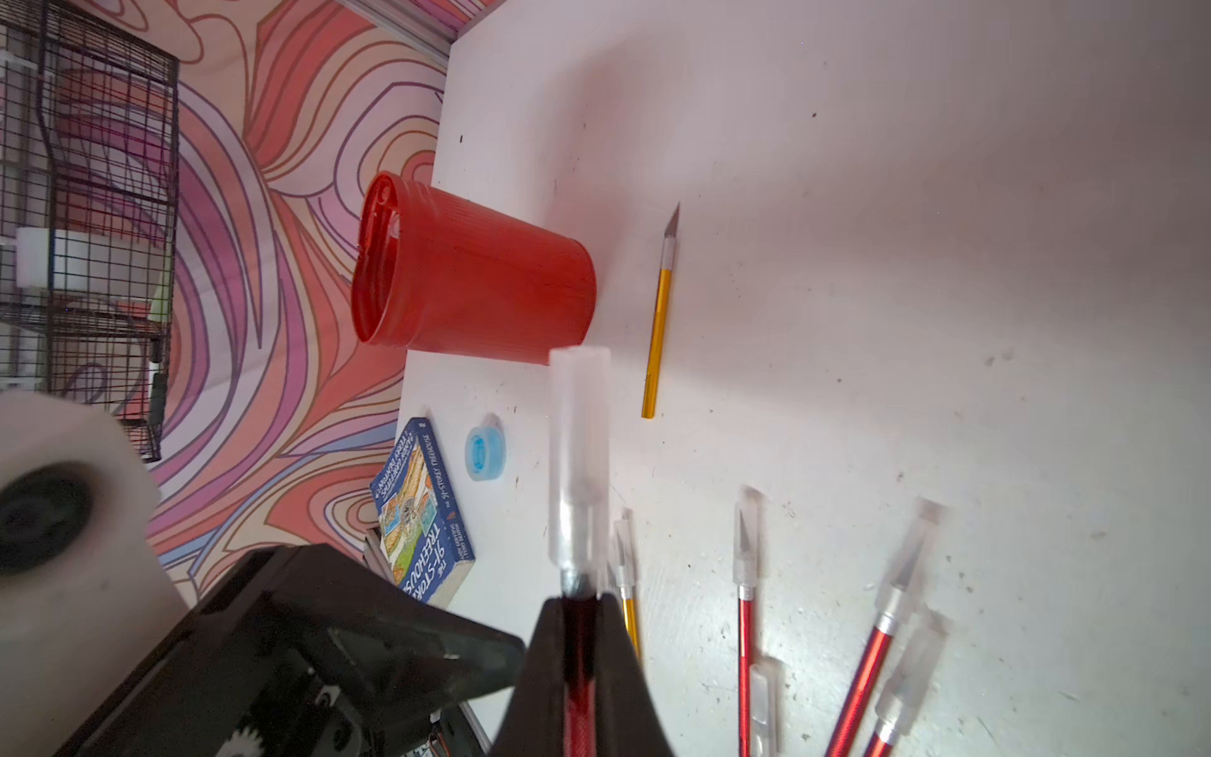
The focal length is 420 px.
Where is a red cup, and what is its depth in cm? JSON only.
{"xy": [468, 282], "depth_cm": 26.7}
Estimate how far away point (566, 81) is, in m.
0.39
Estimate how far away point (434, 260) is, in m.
0.25
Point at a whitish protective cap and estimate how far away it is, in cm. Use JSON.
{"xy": [578, 545], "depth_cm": 9.8}
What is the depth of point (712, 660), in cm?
24.7
